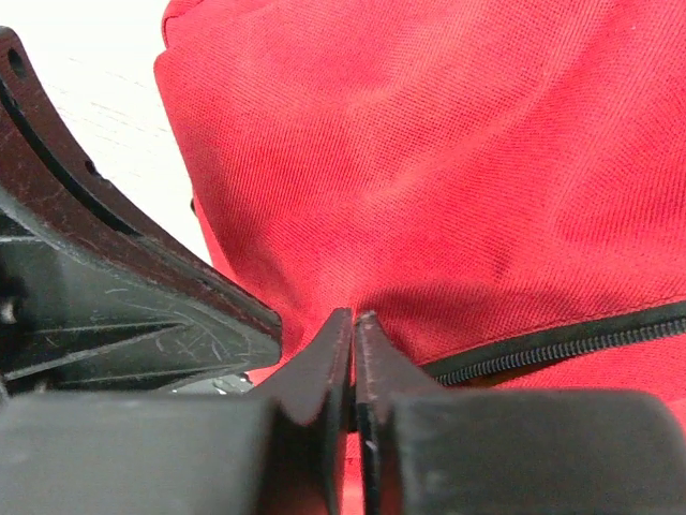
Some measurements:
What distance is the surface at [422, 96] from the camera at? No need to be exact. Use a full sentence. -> The estimated depth of the surface at [422, 96] from the camera is 14 centimetres.
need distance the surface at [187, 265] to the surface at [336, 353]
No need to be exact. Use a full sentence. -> A string stretched from the surface at [187, 265] to the surface at [336, 353] would measure 7 centimetres.
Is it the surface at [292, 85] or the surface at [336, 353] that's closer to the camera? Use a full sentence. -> In the depth comparison of the surface at [292, 85] and the surface at [336, 353], the closer one is the surface at [336, 353].
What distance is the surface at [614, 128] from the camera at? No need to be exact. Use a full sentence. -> Measured from the camera, the surface at [614, 128] is 12 centimetres away.
